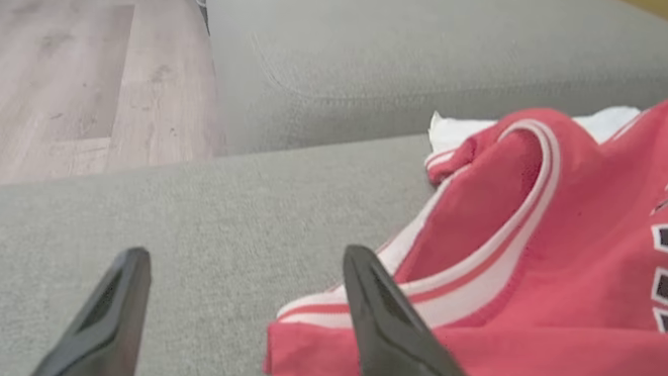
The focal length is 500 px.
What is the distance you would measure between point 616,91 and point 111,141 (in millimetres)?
924

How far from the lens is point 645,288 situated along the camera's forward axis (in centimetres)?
19.8

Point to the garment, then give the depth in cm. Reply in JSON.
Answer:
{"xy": [607, 343], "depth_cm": 16.4}

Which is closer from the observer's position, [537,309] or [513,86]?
[537,309]

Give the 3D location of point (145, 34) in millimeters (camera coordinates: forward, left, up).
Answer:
(1663, 650, 534)

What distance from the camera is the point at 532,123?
0.735 ft

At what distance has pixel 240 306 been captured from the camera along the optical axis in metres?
0.195

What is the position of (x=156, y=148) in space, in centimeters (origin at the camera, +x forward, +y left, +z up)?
(103.9, 38.5, 8.9)

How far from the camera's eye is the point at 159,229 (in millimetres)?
238

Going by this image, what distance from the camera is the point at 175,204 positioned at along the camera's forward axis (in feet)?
0.852

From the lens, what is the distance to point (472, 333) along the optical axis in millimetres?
163

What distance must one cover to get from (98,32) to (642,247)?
1.857 metres

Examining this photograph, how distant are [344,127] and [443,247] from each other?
31.1 centimetres

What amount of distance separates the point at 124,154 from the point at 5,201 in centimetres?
78.8

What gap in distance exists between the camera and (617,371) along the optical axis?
6.30 inches

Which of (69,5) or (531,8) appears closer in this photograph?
(531,8)

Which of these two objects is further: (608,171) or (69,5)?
(69,5)

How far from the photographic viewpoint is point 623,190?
0.833 feet
